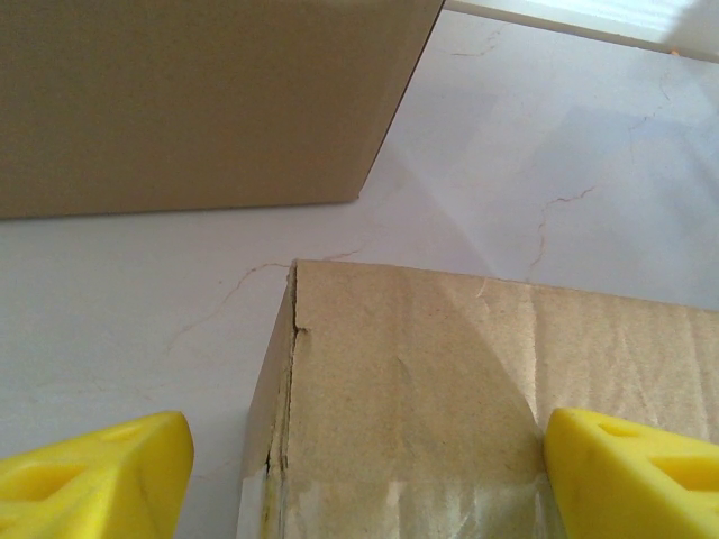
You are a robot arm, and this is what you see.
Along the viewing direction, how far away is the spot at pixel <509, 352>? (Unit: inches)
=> approx. 3.8in
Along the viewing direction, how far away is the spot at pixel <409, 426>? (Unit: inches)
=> approx. 3.4in
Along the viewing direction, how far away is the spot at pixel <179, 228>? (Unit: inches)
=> approx. 10.1in
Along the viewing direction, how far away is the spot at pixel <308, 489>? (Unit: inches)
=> approx. 3.0in
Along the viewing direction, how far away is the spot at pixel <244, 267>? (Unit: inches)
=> approx. 10.1in
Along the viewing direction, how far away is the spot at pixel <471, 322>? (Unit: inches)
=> approx. 3.9in
